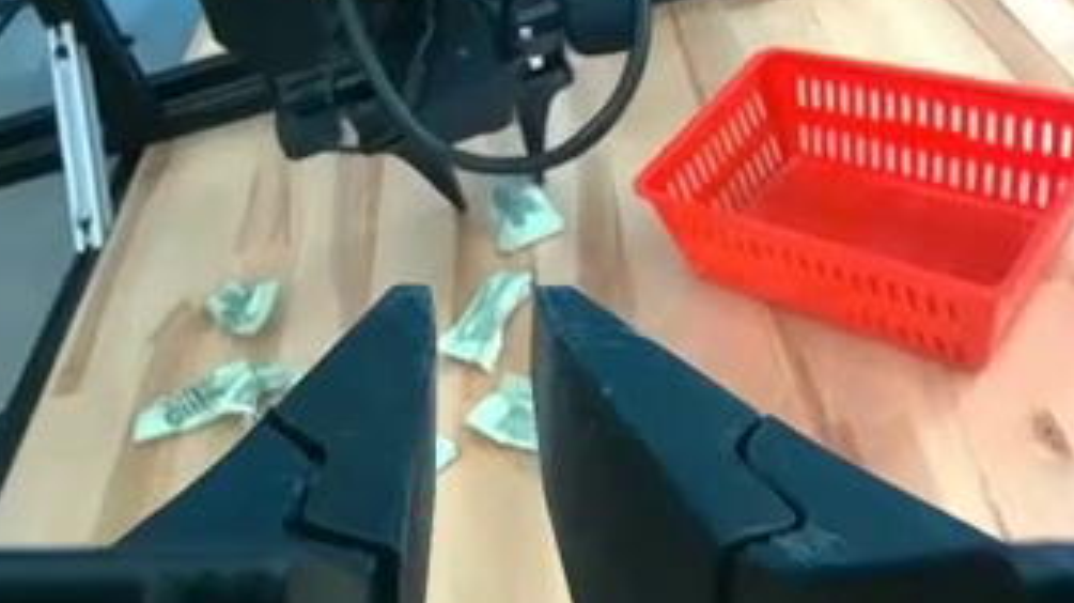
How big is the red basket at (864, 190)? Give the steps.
True size ~ 15.0 cm
Opposite edges: (697, 117), (1060, 243)
Size in pixels = sqrt((1060 - 697)**2 + (243 - 117)**2) = 384 px
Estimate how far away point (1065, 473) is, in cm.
34.1
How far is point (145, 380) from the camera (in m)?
0.54
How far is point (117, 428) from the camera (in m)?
0.52
